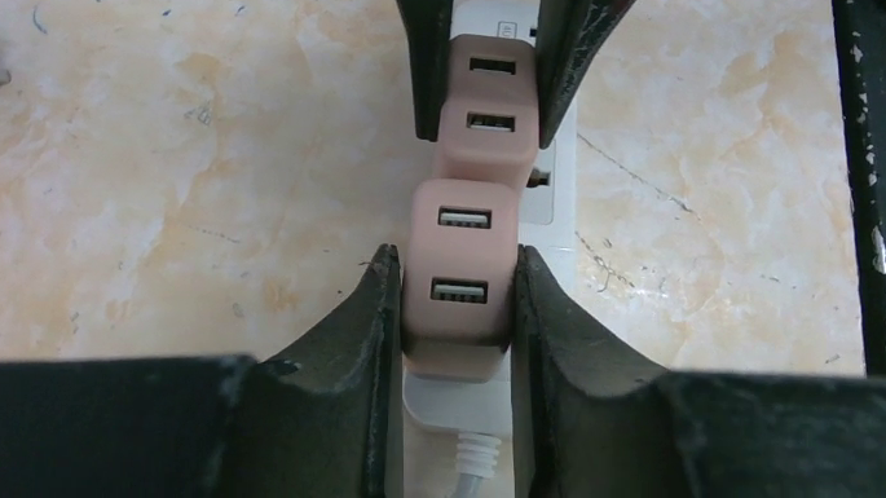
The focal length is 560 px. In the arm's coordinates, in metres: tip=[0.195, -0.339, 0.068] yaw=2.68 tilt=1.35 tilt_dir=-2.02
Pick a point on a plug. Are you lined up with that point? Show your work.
Plug: at (463, 238)
Where the gripper would land if lowered straight down: (463, 260)
Error right in the image ≈ 0.002 m
Error up in the image ≈ -0.004 m
Image right, in the arm's axes = (cos(yaw), sin(yaw)) = (cos(2.68), sin(2.68)) = (-0.895, 0.445)
Image up, in the arm's axes = (-sin(yaw), cos(yaw)) = (-0.445, -0.895)
Move = error right · image right + error up · image up = 0.002 · (-0.895, 0.445) + (-0.004) · (-0.445, -0.895) = (0.000, 0.004) m
Target = tip + move = (0.195, -0.339) + (0.000, 0.004) = (0.195, -0.335) m
Length of the move = √(0.000² + 0.004²) = 0.004 m
Lined up (within 0.02 m)? 0.004 < 0.02, so yes
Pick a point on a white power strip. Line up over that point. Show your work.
White power strip: at (452, 406)
Where the gripper would land if lowered straight down: (463, 260)
Error right in the image ≈ -0.005 m
Error up in the image ≈ -0.034 m
Image right, in the arm's axes = (cos(yaw), sin(yaw)) = (cos(2.68), sin(2.68)) = (-0.895, 0.445)
Image up, in the arm's axes = (-sin(yaw), cos(yaw)) = (-0.445, -0.895)
Move = error right · image right + error up · image up = -0.005 · (-0.895, 0.445) + (-0.034) · (-0.445, -0.895) = (0.020, 0.028) m
Target = tip + move = (0.195, -0.339) + (0.020, 0.028) = (0.215, -0.311) m
Length of the move = √(0.020² + 0.028²) = 0.034 m
Lined up already (within 0.02 m)? 0.034 ≥ 0.02, so no
